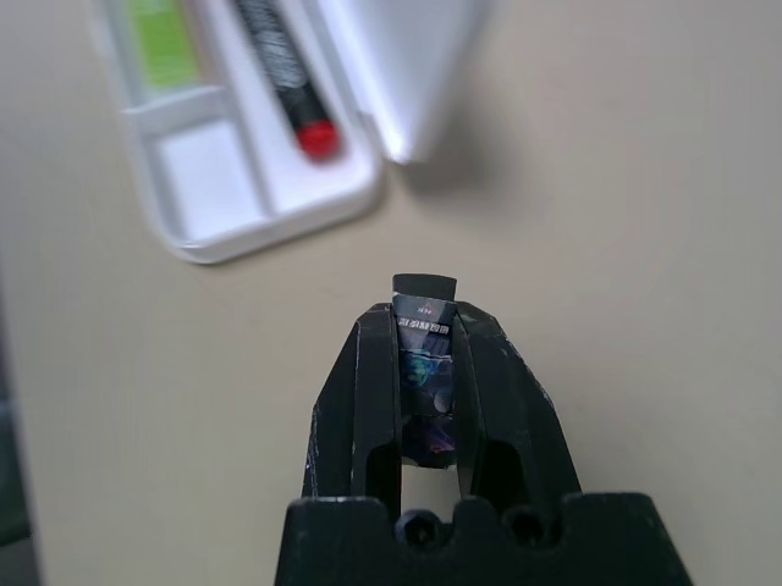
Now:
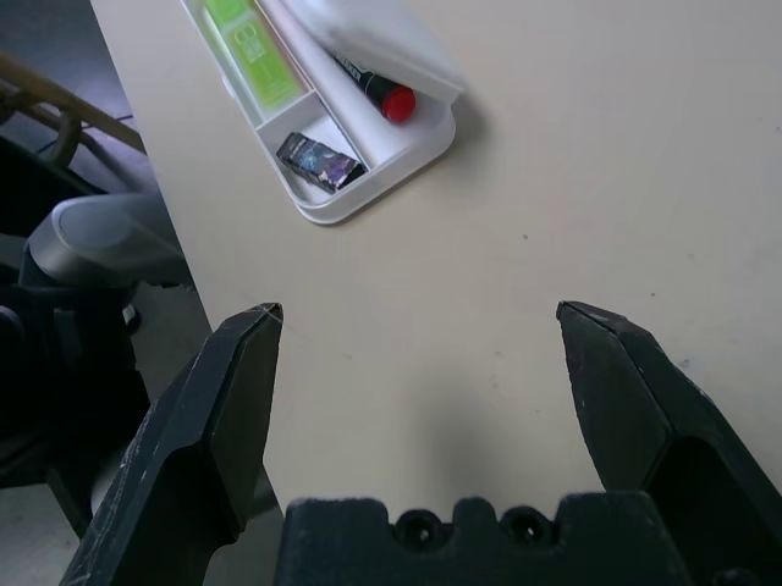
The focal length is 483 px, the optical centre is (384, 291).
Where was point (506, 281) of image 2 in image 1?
hidden
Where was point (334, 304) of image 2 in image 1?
[182, 368]
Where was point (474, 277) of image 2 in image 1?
hidden
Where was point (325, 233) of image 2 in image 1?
[191, 271]
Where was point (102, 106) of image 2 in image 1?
out of view
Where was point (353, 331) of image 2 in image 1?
[199, 408]
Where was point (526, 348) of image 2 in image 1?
hidden
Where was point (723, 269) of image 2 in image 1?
[607, 434]
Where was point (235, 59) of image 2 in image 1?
[125, 1]
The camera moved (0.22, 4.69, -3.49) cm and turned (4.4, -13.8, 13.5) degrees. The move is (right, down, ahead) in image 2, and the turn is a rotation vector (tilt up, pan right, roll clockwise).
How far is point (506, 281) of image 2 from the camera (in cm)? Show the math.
In image 1: hidden, so can't triangulate
Depth ~ 19.9 cm
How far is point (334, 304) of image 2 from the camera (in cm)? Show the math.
In image 1: (182, 368)
Lens distortion: small
Corrected for the turn = (182, 368) rotated by (-4.4, 13.8, -13.5) degrees = (331, 430)
Disparity in y = 430 - 304 = 126 px
Pixels from centre = 430 - 291 = 139 px
Depth = (focal length * move down - pixels from centre * move ahead) / disparity = (483 * 4.69 - 139 * (-3.49)) / 126 = (2265.27 - (-485.11)) / 126 = 2750.38 / 126 = 21.8 cm
